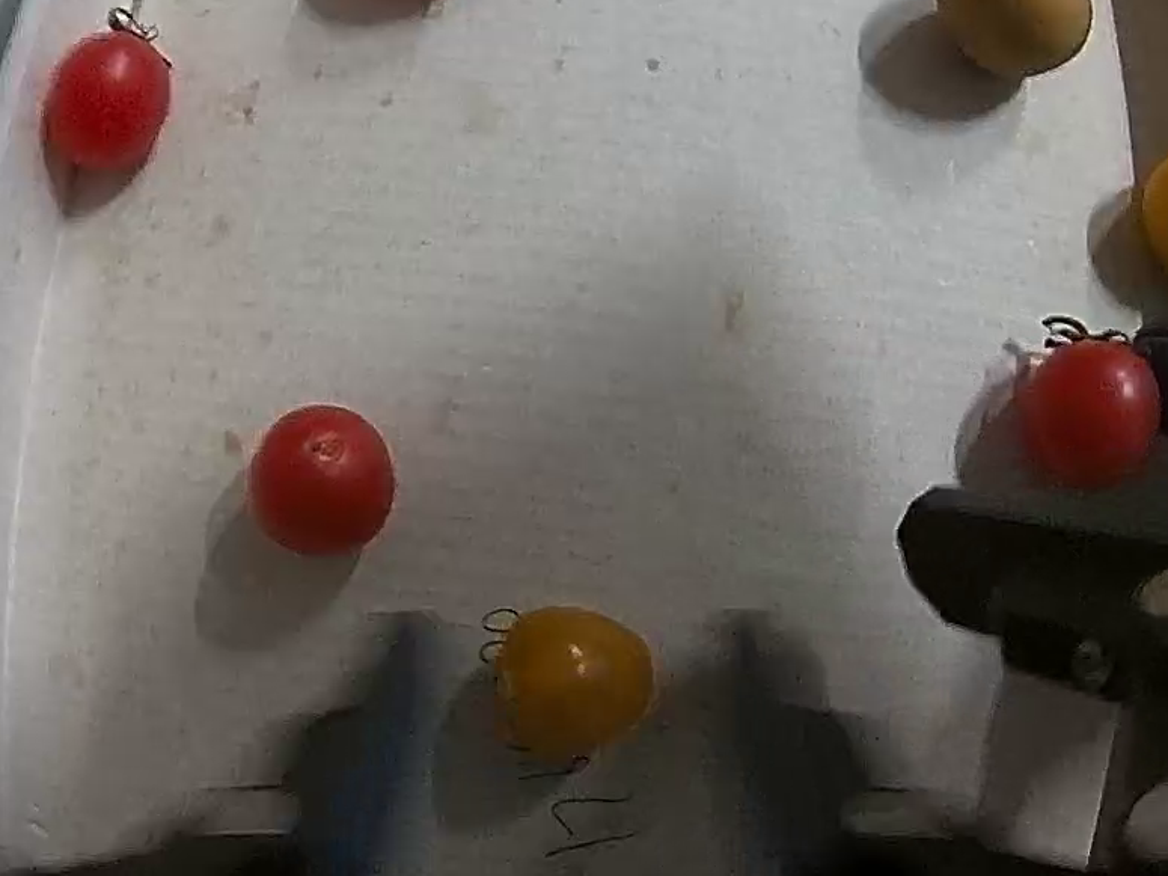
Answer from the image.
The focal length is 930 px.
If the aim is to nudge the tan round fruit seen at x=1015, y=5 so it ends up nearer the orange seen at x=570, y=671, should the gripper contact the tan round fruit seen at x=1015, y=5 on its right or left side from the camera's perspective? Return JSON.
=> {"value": "right"}
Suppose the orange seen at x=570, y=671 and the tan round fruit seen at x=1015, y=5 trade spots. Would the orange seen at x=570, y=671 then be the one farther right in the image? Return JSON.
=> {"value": "yes"}
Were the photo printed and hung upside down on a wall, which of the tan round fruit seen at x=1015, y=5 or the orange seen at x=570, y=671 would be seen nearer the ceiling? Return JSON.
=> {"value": "the orange"}
